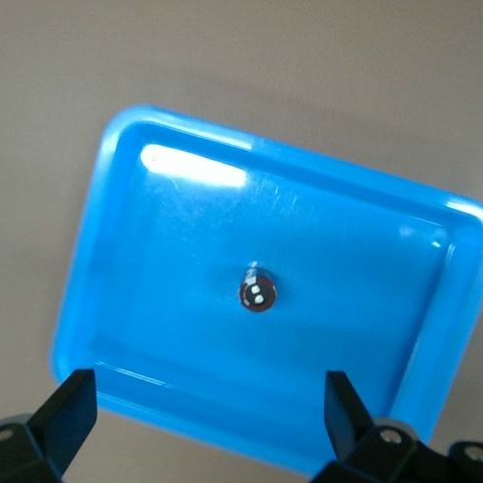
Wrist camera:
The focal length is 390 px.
How much space is there between your fingertips and the blue tray at (382,262)? Answer in a sentence.
The distance from the fingertips to the blue tray at (382,262) is 23.0cm.
